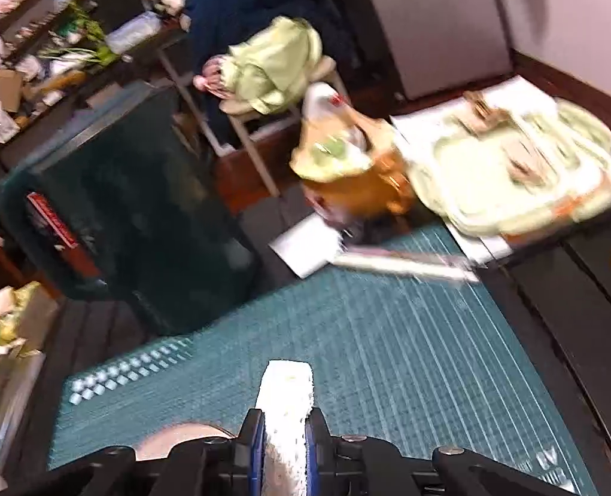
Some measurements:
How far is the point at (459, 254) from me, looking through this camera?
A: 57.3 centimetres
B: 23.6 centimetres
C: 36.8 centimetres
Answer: C: 36.8 centimetres
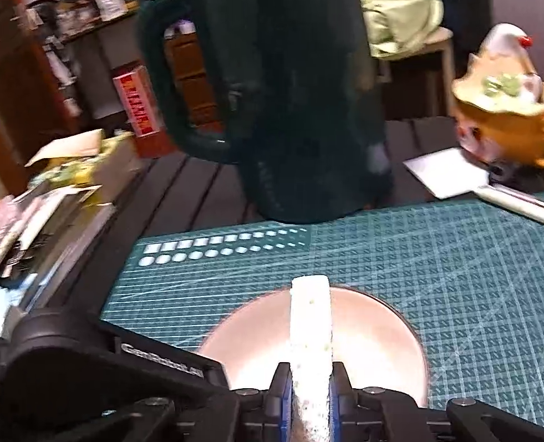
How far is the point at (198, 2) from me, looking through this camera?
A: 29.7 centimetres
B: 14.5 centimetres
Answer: A: 29.7 centimetres
